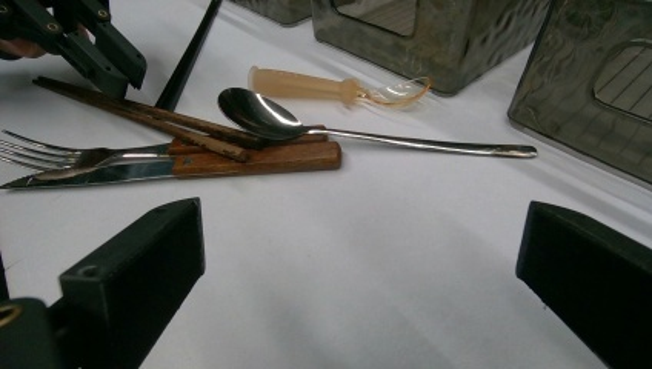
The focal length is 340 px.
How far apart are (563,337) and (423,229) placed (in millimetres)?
66

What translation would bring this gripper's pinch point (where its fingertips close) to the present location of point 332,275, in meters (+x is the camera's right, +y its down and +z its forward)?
(-0.006, 0.034, 0.036)

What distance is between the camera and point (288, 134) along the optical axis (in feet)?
0.643

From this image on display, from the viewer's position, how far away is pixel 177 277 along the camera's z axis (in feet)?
0.259

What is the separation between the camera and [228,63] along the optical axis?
291 mm

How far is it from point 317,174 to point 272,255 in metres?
0.056

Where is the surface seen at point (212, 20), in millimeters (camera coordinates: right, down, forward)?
(-122, -177, 359)

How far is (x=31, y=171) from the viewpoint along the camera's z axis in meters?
0.212

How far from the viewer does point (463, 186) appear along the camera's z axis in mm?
176

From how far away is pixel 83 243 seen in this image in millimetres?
172

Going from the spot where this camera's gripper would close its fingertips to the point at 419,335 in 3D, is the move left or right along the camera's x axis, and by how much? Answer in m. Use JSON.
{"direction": "right", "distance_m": 0.027}

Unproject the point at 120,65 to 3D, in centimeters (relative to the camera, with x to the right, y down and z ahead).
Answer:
(-14.3, -8.3, 23.1)

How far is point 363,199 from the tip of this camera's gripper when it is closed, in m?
0.065

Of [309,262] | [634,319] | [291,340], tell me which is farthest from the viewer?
[309,262]

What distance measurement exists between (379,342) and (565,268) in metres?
0.076

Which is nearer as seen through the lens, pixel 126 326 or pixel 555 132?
pixel 126 326

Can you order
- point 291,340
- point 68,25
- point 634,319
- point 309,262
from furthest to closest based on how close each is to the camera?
point 68,25 → point 309,262 → point 291,340 → point 634,319

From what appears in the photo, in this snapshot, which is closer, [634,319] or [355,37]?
[634,319]

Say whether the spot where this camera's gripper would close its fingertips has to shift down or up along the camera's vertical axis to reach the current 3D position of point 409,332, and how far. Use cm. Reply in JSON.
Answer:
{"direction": "down", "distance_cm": 5.1}

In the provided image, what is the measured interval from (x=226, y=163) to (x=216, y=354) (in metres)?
0.099

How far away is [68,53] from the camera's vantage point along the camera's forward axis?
21.0 cm

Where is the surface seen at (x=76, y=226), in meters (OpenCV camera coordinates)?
(-0.135, 0.023, 0.180)

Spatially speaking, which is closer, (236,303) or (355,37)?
(236,303)

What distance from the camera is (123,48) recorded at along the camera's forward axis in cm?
23.0

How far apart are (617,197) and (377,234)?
12.0 cm

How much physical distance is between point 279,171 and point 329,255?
0.062 meters

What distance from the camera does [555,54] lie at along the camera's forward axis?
166mm
